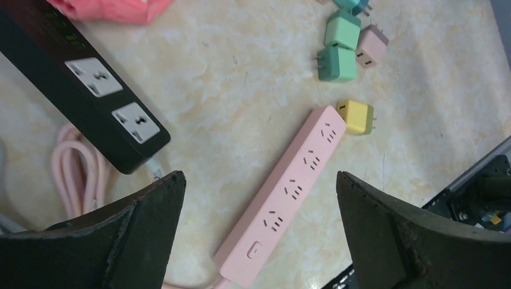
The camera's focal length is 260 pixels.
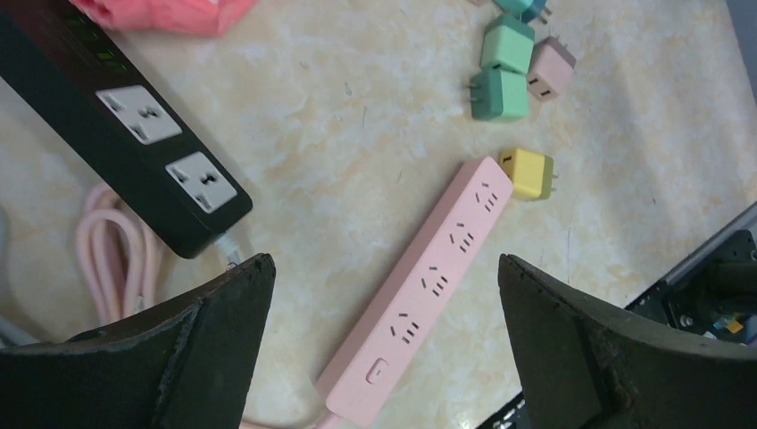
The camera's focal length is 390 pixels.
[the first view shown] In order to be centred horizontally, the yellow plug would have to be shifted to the left.
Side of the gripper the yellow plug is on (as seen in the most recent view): right
